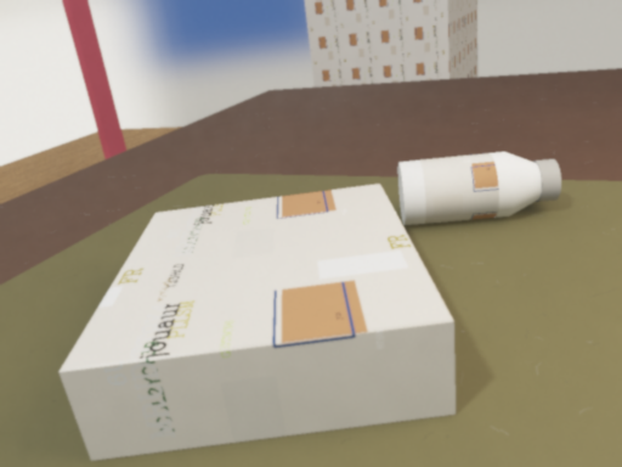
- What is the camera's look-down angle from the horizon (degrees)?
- 23 deg
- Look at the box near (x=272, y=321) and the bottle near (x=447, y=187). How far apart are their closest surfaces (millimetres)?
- 23 millimetres
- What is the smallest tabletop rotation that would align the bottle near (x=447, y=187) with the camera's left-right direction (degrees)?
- 3 deg
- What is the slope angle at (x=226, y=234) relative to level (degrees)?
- 0 deg
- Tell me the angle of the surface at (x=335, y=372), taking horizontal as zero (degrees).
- 90 deg
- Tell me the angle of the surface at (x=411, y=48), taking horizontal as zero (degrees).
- 90 deg
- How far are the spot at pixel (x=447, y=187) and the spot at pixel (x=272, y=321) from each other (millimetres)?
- 207 millimetres
